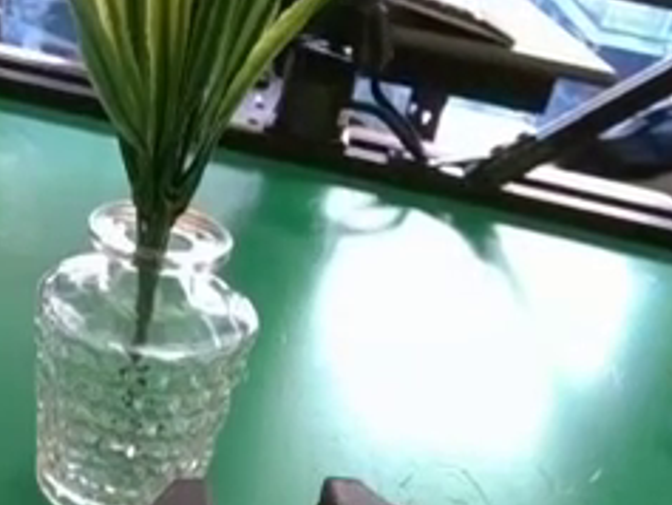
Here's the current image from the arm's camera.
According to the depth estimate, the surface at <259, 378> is 43.2 cm from the camera.
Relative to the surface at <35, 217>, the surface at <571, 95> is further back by 66.8 cm.
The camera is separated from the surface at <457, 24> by 117.8 cm.
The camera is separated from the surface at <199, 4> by 23.2 cm.
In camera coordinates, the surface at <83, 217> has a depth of 56.2 cm.
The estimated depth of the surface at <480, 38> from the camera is 117.8 cm.
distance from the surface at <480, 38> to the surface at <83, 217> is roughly 73.1 cm
